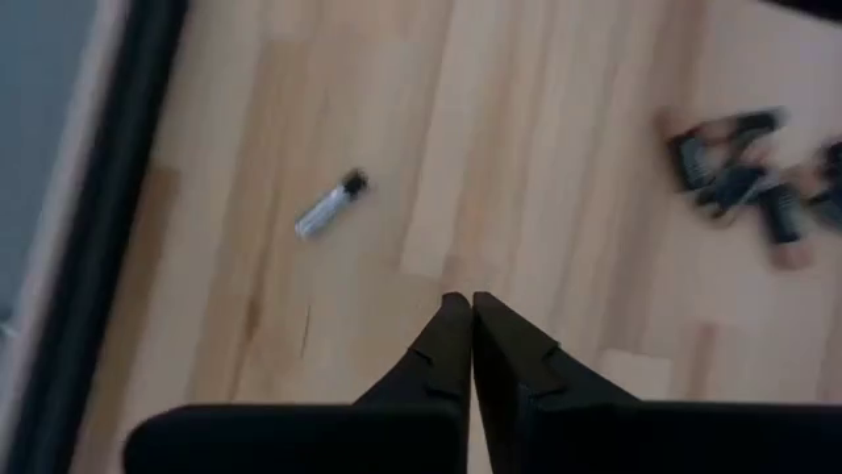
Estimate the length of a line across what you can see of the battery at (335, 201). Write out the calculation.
True size ≈ 4.7 cm
Endpoints: (298, 236), (365, 173)
Size in pixels = √((365 - 298)² + (236 - 173)²) = 92 px
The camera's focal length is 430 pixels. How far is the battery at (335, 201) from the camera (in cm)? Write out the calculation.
Distance = focal length · true size / size in pixels = 430 · 4.7 / 92 = 22.0 cm
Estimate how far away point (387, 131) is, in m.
0.22
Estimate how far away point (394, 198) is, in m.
0.22
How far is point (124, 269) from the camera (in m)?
0.21
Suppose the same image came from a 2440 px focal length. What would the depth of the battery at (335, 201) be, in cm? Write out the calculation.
Distance = focal length · true size / size in pixels = 2440 · 4.7 / 92 = 124.7 cm
